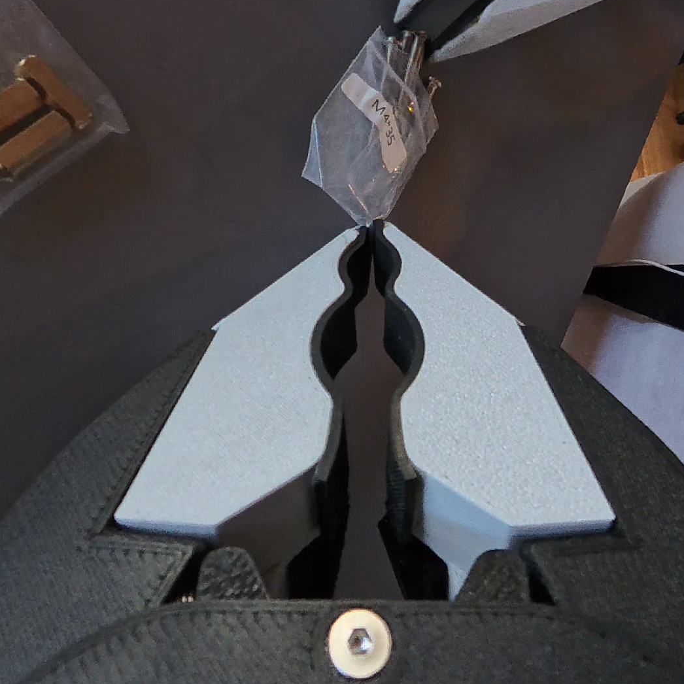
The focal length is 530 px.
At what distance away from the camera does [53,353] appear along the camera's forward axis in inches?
4.45

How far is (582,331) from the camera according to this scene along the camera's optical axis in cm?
24.7

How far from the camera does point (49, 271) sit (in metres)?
0.112

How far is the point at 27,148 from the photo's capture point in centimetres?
10.6

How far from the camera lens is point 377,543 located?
0.155 metres

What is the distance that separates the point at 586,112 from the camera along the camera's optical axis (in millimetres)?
215

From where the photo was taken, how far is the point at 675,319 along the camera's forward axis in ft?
0.718

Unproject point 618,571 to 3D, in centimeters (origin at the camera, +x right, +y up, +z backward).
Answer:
(3.2, -2.5, -6.1)

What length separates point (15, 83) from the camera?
104 mm

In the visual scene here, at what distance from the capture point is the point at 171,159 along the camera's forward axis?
124 mm
